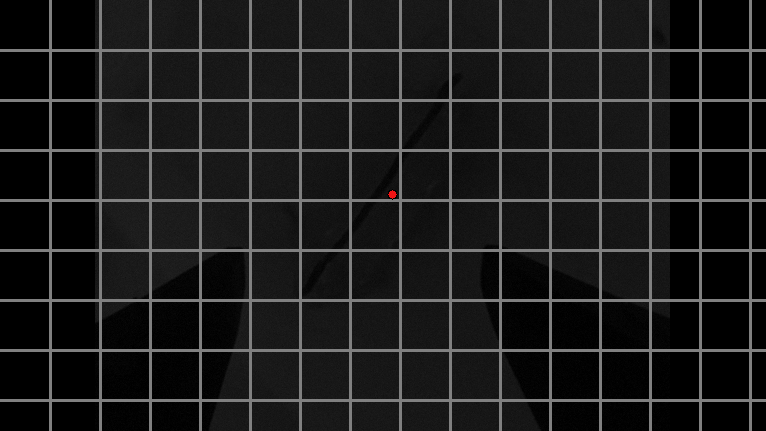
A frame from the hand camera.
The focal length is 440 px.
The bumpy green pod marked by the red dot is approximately 3 cm in width.
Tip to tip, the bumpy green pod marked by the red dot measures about 9 cm.
